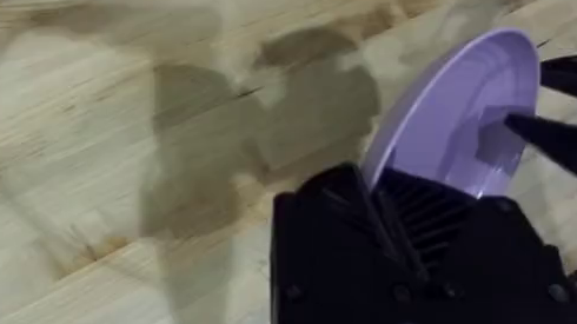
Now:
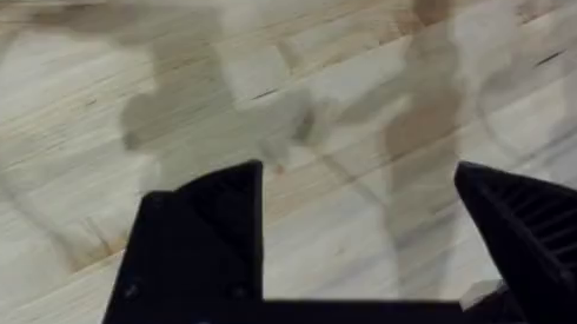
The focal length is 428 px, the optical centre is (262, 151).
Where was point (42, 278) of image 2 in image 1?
[27, 286]
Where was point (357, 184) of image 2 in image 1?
hidden
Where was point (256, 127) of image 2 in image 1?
[239, 127]
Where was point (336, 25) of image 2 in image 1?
[317, 20]
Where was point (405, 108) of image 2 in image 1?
[391, 103]
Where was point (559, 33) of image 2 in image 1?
[546, 21]
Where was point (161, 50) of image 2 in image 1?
[140, 51]
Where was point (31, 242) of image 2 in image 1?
[14, 250]
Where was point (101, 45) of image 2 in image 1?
[78, 49]
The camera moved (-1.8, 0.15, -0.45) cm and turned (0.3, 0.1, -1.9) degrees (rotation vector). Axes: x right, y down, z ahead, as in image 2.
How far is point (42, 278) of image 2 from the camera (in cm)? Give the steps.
In image 1: (27, 286)
Lens distortion: small
Corrected for the turn = (27, 286) rotated by (-0.3, -0.1, 1.9) degrees = (21, 281)
Shift in x = 21 - 42 = -21 px
Pixels from centre = 21 - 262 = -241 px
Depth = (focal length * move right - pixels from centre * move ahead) / shift = (428 * (-1.8) - (-241) * (-0.45)) / (-21) = (-770.4 - 108.45) / (-21) = -878.85 / (-21) = 41.9 cm
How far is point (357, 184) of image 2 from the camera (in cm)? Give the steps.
In image 1: hidden, so can't triangulate
Estimated depth ≈ 51.3 cm
